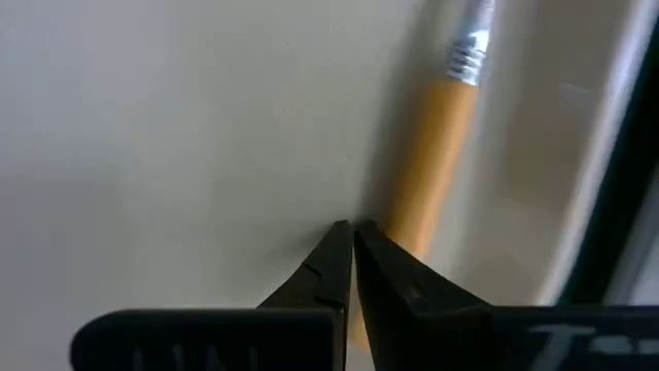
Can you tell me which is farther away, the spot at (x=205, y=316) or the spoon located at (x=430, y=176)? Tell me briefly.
The spoon located at (x=430, y=176) is further away.
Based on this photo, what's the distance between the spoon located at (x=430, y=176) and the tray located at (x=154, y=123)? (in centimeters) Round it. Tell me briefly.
Best guess: 8 cm.
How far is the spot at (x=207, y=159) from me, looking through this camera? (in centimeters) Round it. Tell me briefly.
The depth is 9 cm.
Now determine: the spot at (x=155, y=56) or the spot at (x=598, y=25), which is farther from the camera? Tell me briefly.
The spot at (x=598, y=25), it's more distant.
